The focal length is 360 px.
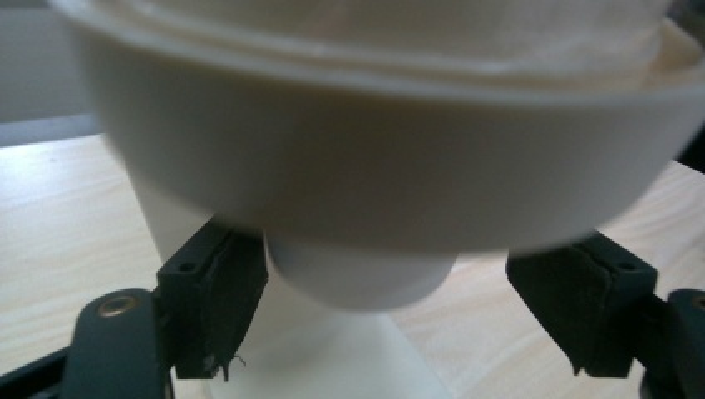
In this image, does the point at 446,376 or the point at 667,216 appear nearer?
the point at 446,376

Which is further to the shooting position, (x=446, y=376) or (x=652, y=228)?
(x=652, y=228)

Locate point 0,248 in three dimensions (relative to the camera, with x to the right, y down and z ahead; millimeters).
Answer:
(-241, 33, 245)

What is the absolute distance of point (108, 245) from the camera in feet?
0.84

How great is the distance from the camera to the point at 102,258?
0.25 meters

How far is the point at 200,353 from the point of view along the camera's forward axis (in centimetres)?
6.6

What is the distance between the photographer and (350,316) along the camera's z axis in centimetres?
21.7

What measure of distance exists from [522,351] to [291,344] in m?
0.14

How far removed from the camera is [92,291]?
0.22m

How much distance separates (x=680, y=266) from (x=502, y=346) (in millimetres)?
189

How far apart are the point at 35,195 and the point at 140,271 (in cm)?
14.0

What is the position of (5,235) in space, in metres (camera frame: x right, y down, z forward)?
(-0.246, 0.025, 0.255)

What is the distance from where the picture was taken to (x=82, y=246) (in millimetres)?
252

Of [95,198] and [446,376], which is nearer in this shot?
[446,376]

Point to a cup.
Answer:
(366, 276)

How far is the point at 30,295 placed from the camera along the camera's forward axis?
218mm

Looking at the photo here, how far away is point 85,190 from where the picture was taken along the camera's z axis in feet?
1.00

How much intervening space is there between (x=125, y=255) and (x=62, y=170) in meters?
0.15
